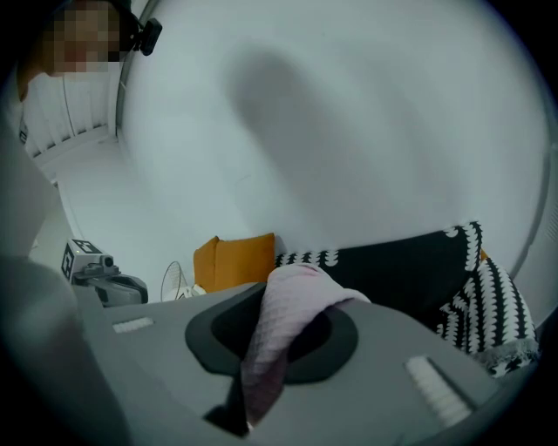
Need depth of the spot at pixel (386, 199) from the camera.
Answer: 31.2 centimetres
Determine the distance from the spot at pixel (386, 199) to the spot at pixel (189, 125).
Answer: 85.4 centimetres
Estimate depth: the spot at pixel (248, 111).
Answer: 36.3 centimetres
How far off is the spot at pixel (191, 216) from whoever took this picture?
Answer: 83.7 centimetres
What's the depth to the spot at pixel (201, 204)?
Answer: 72.3 centimetres
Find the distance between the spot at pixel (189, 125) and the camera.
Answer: 48.4 centimetres
